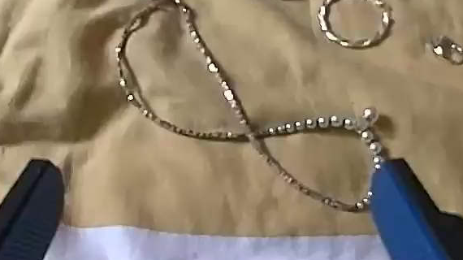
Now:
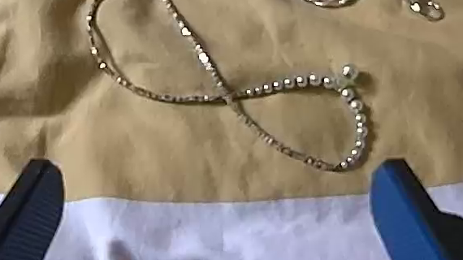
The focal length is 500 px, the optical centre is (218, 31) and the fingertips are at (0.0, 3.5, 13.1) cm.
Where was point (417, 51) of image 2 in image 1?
[437, 96]
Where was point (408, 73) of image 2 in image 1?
[427, 117]
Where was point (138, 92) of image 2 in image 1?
[163, 125]
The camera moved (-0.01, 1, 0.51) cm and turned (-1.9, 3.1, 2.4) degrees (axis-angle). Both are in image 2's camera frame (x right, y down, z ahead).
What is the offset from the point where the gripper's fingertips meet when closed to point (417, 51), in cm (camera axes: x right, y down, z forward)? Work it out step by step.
In image 1: (437, 96)
Lens distortion: too large to triangulate
Depth by eye ≈ 22.5 cm
Right of the camera ≈ 9.5 cm
Down from the camera ≈ 0.9 cm
Offset = (right, down, depth) - fingertips = (9.5, 0.9, 22.5) - (0.0, 3.5, 13.1) = (9.5, -2.6, 9.4) cm
Would closing now pinch that exact spot? no
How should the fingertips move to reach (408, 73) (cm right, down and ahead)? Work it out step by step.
In image 1: (427, 117)
Lens distortion: too large to triangulate
Depth by eye ≈ 21.8 cm
Right of the camera ≈ 8.7 cm
Down from the camera ≈ 1.9 cm
Offset = (right, down, depth) - fingertips = (8.7, 1.9, 21.8) - (0.0, 3.5, 13.1) = (8.7, -1.6, 8.7) cm
Would closing now pinch that exact spot? no
